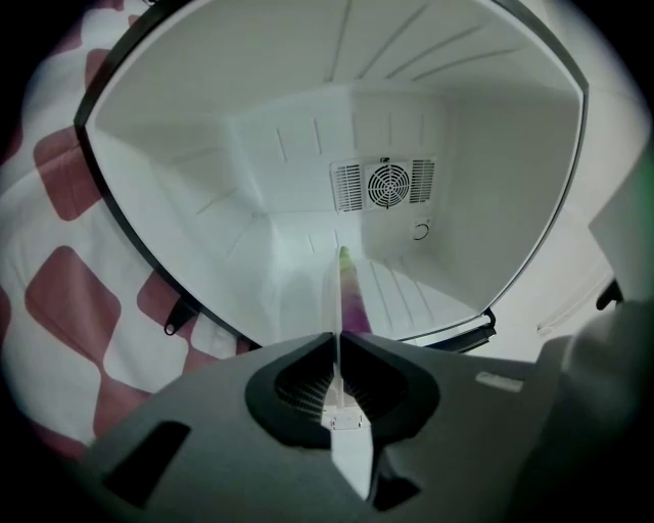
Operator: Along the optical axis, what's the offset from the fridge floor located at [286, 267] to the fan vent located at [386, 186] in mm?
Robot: -83 mm
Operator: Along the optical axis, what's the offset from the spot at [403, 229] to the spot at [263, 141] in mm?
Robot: -133 mm
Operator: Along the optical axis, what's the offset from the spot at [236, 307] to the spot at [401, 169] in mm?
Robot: 61 mm
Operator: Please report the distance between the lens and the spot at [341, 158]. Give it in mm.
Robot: 233 mm
